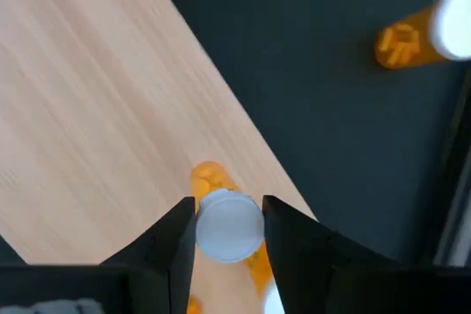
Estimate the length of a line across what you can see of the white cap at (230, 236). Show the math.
True span ~ 2.6 cm
Edges: (230, 191), (230, 262)
Apparent span = 262 - 191 = 71 px
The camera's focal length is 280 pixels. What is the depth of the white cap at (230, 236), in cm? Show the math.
Distance = focal length * true span / apparent span = 280 * 2.6 / 71 = 10.3 cm
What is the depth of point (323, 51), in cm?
24.6
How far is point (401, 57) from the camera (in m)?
0.231
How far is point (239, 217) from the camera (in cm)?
9.8
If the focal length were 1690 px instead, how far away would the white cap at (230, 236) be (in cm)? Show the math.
Distance = focal length * true span / apparent span = 1690 * 2.6 / 71 = 61.9 cm
